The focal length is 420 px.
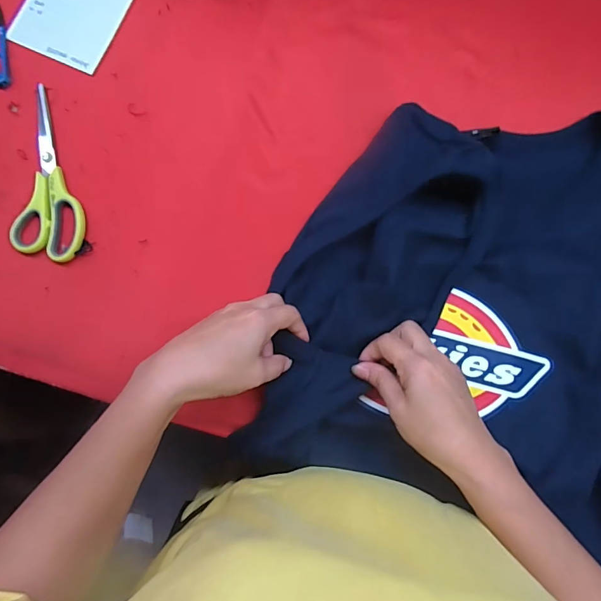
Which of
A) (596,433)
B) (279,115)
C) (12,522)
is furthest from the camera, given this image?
(279,115)

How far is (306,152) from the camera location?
16.94 inches

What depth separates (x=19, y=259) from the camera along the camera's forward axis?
16.03 inches

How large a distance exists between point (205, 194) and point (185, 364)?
0.650ft

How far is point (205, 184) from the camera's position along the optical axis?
0.42 m

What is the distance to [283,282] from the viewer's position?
15.70 inches

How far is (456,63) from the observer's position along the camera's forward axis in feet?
1.44

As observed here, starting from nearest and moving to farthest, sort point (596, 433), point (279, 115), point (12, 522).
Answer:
point (12, 522) → point (596, 433) → point (279, 115)

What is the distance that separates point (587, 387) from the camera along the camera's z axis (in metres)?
0.38

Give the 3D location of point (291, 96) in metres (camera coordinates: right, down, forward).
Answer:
(-0.009, -0.212, 0.434)

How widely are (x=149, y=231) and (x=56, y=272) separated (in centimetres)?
10.2

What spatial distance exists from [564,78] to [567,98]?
23 millimetres

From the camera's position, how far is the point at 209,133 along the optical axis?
425 millimetres

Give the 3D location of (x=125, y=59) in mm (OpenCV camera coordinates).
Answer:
(-187, -257, 439)

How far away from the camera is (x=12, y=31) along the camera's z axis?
1.442 ft

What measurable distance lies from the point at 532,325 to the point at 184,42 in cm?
45.4

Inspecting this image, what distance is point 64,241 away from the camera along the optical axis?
404mm

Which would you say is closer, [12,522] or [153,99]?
[12,522]

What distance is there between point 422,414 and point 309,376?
10.3cm

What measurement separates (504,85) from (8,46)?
526 millimetres

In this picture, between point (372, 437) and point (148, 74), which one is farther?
point (148, 74)

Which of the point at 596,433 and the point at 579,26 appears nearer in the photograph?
the point at 596,433

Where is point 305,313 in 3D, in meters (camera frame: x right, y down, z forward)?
(0.004, 0.012, 0.389)
